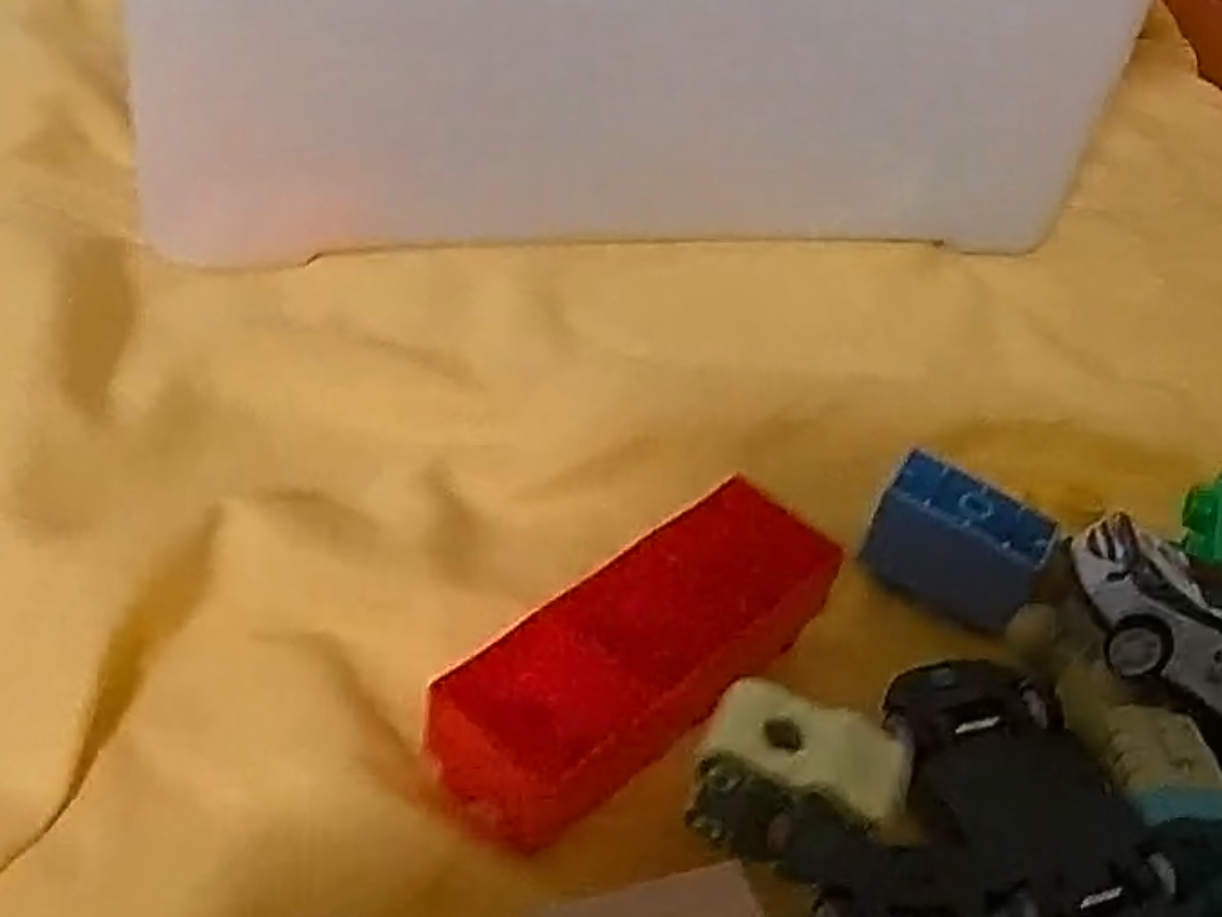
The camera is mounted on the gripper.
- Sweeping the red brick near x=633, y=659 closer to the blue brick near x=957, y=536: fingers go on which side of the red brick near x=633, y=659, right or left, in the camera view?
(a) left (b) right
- (a) left
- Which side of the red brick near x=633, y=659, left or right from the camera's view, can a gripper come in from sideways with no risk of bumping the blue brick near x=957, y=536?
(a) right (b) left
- (b) left
